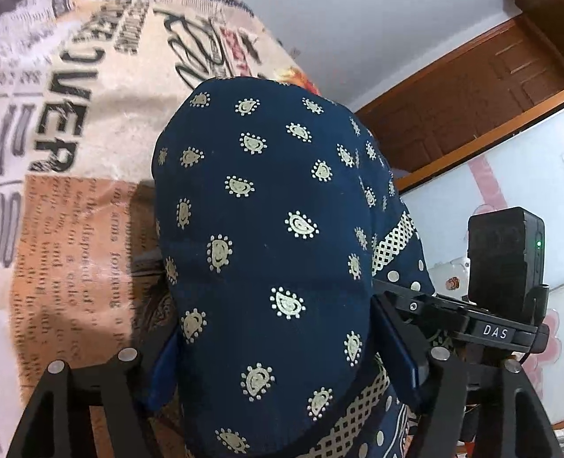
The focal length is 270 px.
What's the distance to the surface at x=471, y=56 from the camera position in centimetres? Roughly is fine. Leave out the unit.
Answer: 137
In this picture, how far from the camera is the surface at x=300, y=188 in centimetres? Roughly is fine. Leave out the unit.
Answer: 11
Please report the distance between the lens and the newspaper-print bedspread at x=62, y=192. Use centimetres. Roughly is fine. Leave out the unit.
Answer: 15
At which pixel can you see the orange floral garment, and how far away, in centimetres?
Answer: Can't see any orange floral garment
